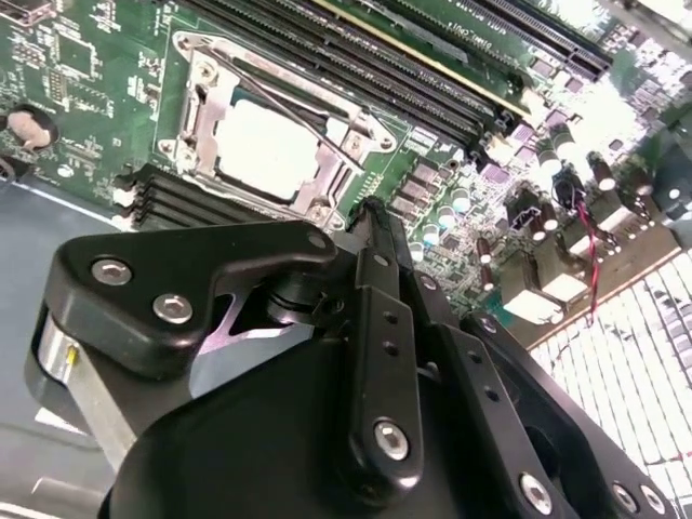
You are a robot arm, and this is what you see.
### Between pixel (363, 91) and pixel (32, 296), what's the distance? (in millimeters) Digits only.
186

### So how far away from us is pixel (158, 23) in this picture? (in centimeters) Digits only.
17.3

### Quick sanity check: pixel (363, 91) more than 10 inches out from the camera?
No

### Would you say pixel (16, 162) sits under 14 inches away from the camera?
Yes

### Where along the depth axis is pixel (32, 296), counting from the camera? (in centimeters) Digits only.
20.8

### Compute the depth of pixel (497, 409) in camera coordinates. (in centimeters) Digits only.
8.1

